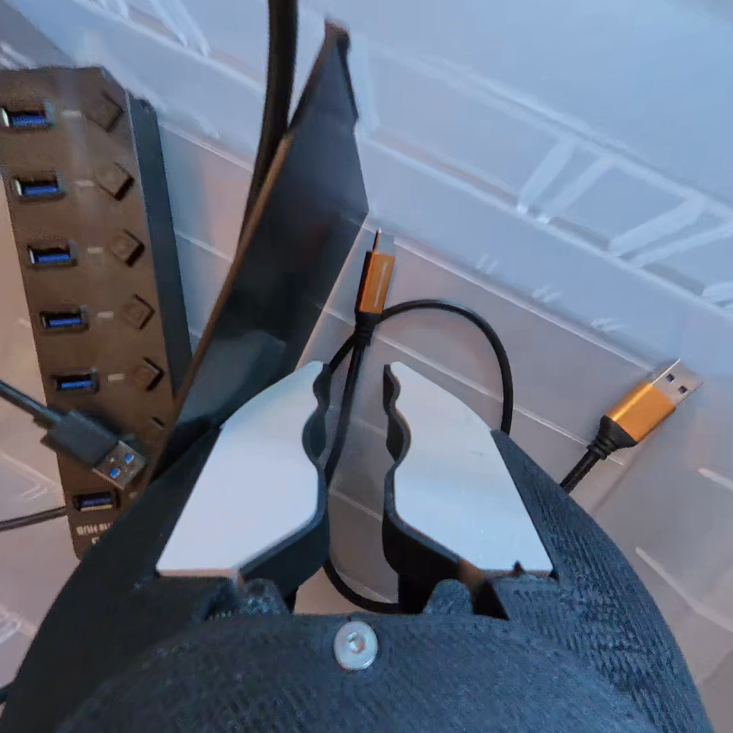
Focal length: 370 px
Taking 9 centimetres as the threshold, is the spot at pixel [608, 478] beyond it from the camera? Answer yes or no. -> Yes
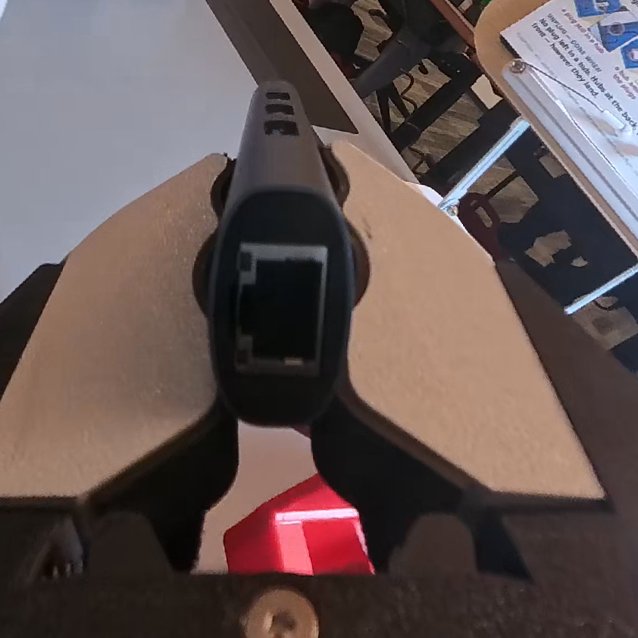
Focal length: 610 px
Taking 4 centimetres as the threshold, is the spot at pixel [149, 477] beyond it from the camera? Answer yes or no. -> Yes
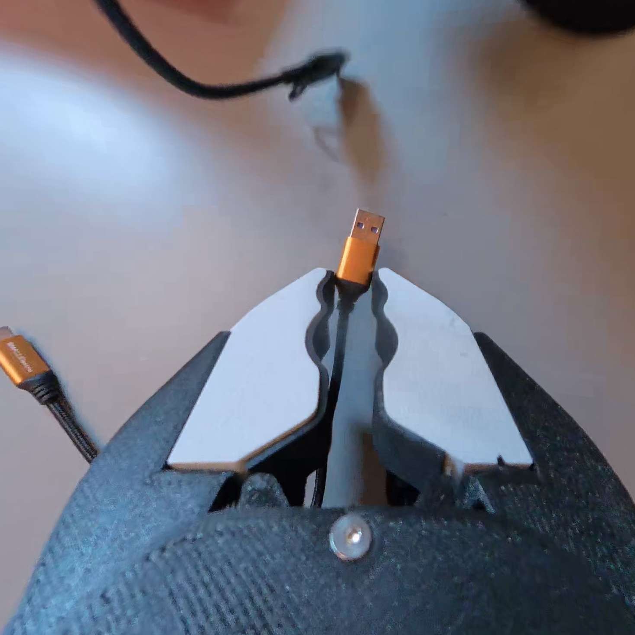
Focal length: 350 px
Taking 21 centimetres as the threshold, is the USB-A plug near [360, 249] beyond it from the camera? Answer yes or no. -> No
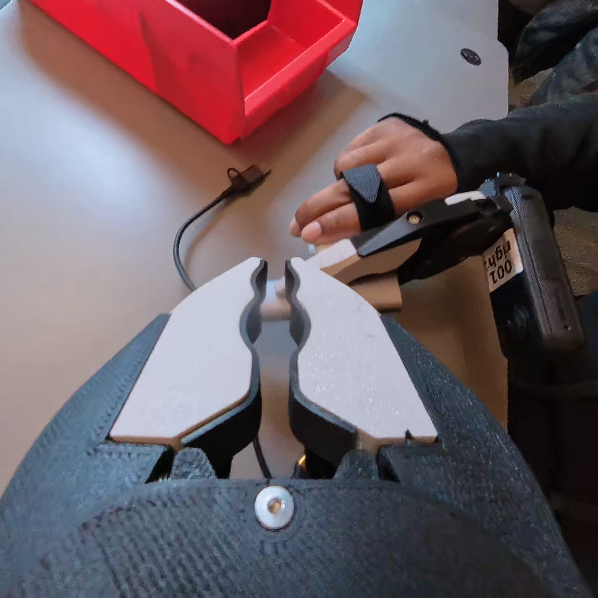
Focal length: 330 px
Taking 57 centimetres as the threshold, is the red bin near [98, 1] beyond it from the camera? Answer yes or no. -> No
